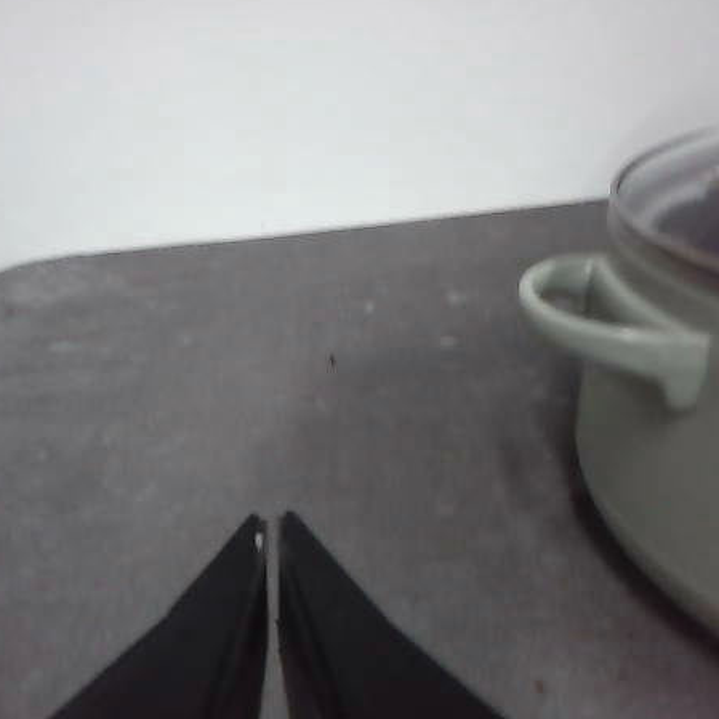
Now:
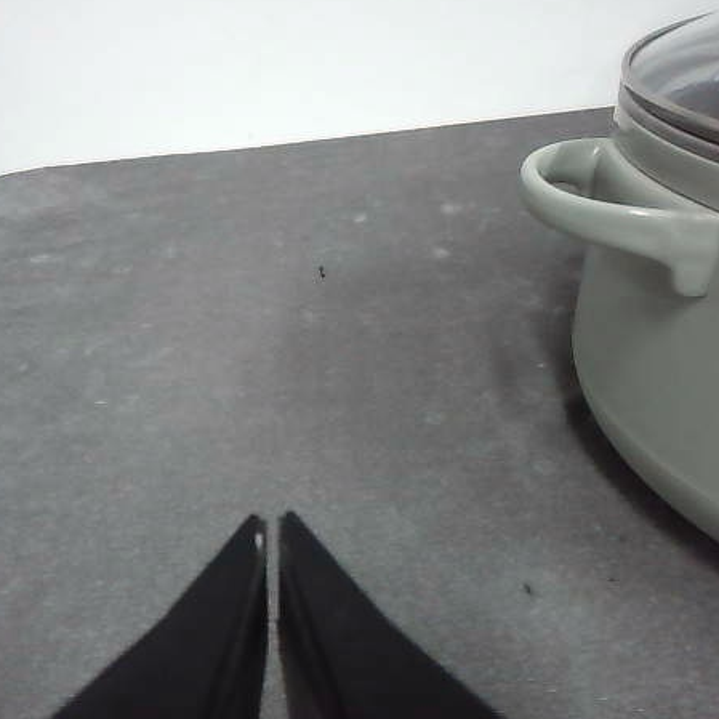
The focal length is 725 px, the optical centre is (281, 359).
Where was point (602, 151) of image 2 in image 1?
[595, 268]
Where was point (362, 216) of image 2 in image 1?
[371, 306]
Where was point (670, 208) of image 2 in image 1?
[658, 328]
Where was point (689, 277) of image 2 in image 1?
[678, 393]
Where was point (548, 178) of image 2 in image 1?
[544, 294]
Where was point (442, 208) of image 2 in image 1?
[448, 298]
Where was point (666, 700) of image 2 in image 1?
out of view
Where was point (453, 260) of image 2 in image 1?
[460, 349]
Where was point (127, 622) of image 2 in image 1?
hidden
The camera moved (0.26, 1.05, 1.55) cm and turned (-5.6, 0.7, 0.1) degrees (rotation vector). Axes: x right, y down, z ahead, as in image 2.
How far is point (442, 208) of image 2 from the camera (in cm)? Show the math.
Match in image 1: (448, 298)
Lens distortion: small
Corrected for the turn = (448, 298) rotated by (5.6, -0.7, -0.1) degrees = (441, 226)
Shift in y = 226 − 208 = 18 px
Pixels from centre = 226 − 359 = -133 px
Depth = (focal length × move down − pixels from centre × move ahead) ÷ shift = (725 × 1.05 − (-133) × 1.55) ÷ 18 = (761.25 − (-206.15)) ÷ 18 = 967.4 ÷ 18 = 53.7 cm
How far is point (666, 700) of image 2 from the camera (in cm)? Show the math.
Match in image 1: out of view, so can't triangulate
Depth by eye ≈ 21.4 cm
